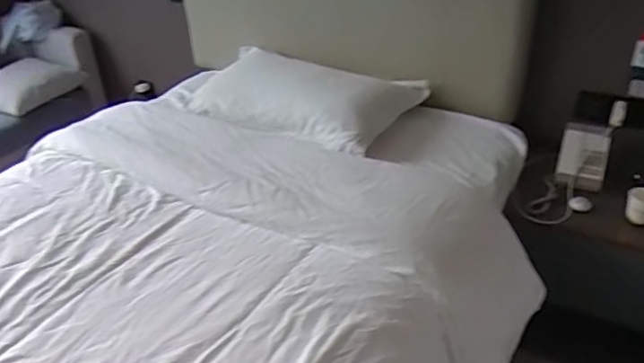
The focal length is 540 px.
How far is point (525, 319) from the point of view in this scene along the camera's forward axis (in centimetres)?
129.2

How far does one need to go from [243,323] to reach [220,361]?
0.308ft

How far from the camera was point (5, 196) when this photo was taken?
145.2 centimetres

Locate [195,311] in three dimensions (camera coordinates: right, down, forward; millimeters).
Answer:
(-254, 260, 1082)

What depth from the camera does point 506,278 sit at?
4.280ft

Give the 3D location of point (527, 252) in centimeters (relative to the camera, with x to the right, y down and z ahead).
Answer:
(55.2, 19.1, 144.7)

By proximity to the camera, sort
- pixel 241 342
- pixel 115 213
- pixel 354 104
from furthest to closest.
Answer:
pixel 354 104, pixel 115 213, pixel 241 342

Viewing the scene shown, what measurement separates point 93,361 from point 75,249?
0.336m

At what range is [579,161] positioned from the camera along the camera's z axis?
160.2 centimetres

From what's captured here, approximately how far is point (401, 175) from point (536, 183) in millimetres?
445

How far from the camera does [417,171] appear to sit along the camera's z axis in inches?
57.96

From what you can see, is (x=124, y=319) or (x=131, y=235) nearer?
(x=124, y=319)

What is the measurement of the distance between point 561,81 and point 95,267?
1440 millimetres

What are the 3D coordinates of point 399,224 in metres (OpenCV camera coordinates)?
(0.174, 0.096, 1.211)

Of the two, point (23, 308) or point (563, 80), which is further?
point (563, 80)

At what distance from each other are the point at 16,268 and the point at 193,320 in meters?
0.449

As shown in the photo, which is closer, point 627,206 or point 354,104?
point 627,206

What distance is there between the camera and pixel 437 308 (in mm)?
1105

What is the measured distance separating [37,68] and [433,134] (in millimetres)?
1971

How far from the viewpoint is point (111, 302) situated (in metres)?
1.104

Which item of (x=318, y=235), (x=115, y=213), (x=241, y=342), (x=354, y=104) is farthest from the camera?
(x=354, y=104)

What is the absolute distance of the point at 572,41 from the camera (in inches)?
65.31

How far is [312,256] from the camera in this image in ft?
3.902
